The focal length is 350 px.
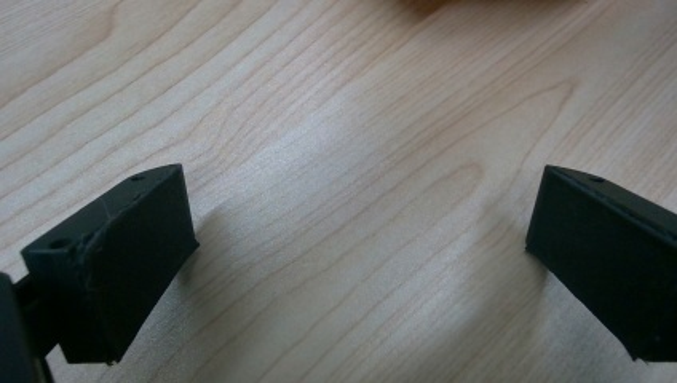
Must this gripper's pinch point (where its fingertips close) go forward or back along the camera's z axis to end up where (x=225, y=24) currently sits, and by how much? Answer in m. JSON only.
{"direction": "forward", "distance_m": 0.018}

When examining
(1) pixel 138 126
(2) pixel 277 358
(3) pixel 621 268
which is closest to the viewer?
(3) pixel 621 268

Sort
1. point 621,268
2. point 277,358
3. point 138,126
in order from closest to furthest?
point 621,268 < point 277,358 < point 138,126

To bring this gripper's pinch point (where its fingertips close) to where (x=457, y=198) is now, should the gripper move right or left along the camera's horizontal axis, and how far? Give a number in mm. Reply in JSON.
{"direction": "right", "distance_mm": 31}

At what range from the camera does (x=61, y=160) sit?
0.348ft

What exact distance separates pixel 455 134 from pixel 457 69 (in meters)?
0.026

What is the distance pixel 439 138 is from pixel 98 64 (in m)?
0.119

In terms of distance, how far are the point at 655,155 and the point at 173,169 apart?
0.465 feet

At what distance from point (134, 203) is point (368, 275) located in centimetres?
5.9

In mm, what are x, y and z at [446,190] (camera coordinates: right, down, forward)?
(32, 0, 104)

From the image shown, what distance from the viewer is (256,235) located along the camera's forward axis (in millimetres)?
99

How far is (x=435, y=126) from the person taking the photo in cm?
11.2

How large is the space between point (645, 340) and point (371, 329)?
0.055 m

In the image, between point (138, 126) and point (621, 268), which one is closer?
point (621, 268)

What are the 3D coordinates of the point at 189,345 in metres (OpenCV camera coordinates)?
(-0.038, 0.039, 0.088)

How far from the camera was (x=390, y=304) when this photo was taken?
9.2cm

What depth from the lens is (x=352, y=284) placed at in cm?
9.4

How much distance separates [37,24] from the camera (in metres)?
0.125

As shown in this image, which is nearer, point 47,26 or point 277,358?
point 277,358

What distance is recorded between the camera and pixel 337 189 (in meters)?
0.104

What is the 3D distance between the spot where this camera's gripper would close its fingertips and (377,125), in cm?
1.9

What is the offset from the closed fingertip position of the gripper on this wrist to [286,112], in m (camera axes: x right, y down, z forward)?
(-0.022, -0.021, 0.005)

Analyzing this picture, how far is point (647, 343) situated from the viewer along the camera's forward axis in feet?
0.199

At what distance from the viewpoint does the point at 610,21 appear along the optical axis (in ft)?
0.424

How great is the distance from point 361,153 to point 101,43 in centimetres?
10.1

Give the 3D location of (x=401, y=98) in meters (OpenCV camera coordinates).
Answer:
(0.021, -0.031, 0.116)
